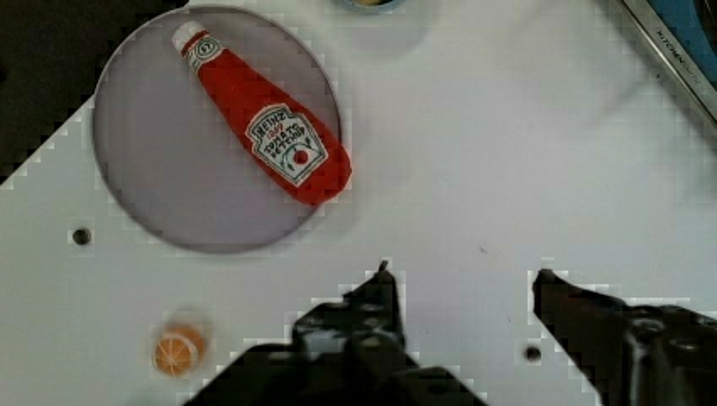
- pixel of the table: (508, 153)
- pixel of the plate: (159, 178)
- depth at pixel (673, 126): 52.8 centimetres.
